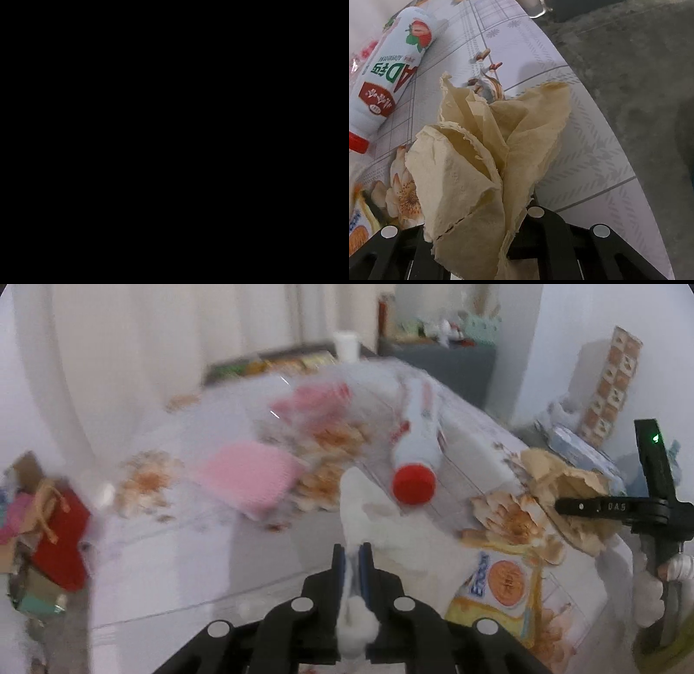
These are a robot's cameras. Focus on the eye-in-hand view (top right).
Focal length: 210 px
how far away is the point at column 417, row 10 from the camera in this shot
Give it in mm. 186 mm
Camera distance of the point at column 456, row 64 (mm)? 196 mm
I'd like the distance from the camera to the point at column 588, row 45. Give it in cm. 75.0 cm
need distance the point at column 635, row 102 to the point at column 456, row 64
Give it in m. 0.596 m
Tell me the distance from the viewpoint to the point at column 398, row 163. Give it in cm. 16.8 cm
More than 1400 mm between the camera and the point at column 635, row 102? No
